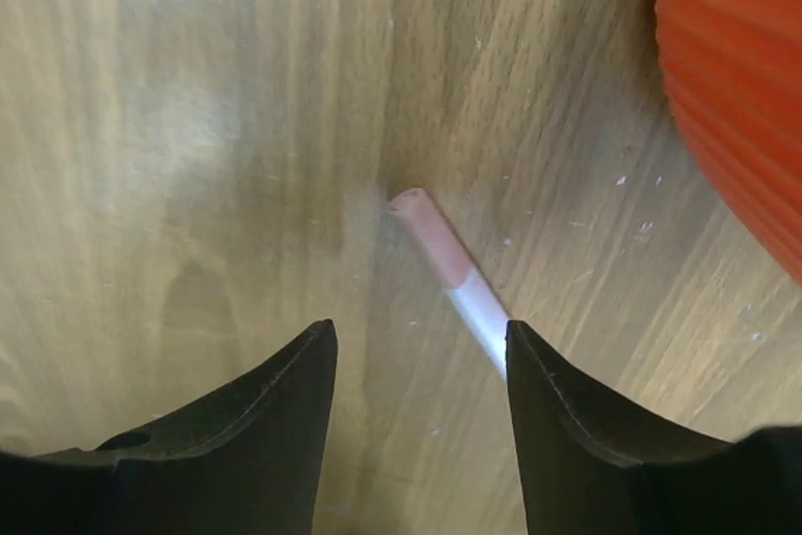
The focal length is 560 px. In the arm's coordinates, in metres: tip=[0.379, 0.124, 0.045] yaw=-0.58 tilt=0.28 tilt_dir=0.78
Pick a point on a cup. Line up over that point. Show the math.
Cup: pixel (794, 98)
Spot straight below the gripper: (415, 263)
Gap right in the image ≈ 0.049 m
Gap up in the image ≈ 0.076 m
Image right, in the arm's axes = (cos(yaw), sin(yaw)) = (cos(-0.58), sin(-0.58)) = (0.836, -0.548)
Image up, in the arm's axes = (-sin(yaw), cos(yaw)) = (0.548, 0.836)
Move = gap right × image right + gap up × image up = 0.049 × (0.836, -0.548) + 0.076 × (0.548, 0.836) = (0.083, 0.037) m
Target = tip + move = (0.379, 0.124) + (0.083, 0.037) = (0.462, 0.161) m
Distance to move = √(0.083² + 0.037²) = 0.091 m
Lined up before moving (within 0.02 m)? 0.091 ≥ 0.02, so no
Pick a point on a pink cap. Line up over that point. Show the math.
Pink cap: pixel (445, 261)
Spot straight below the gripper: (415, 263)
Gap right in the image ≈ 0.010 m
Gap up in the image ≈ 0.002 m
Image right, in the arm's axes = (cos(yaw), sin(yaw)) = (cos(-0.58), sin(-0.58)) = (0.836, -0.548)
Image up, in the arm's axes = (-sin(yaw), cos(yaw)) = (0.548, 0.836)
Move = gap right × image right + gap up × image up = 0.010 × (0.836, -0.548) + 0.002 × (0.548, 0.836) = (0.009, -0.004) m
Target = tip + move = (0.379, 0.124) + (0.009, -0.004) = (0.388, 0.120) m
Distance to move = √(0.009² + (-0.004)²) = 0.010 m
Lined up before moving (within 0.02 m)? 0.010 < 0.02, so yes
